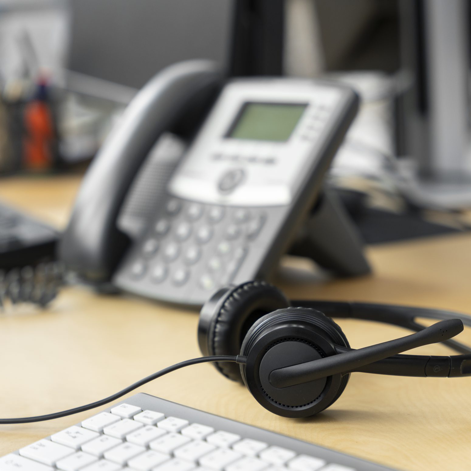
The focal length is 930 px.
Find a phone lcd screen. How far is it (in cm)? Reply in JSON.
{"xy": [266, 121], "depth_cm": 68.8}
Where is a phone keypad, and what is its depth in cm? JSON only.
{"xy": [196, 245], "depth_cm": 66.1}
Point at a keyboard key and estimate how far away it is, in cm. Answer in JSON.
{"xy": [46, 452], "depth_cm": 44.5}
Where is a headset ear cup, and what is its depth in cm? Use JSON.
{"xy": [296, 336], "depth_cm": 47.8}
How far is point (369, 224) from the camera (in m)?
0.902
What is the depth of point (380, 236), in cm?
85.3
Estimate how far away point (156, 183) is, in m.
0.746
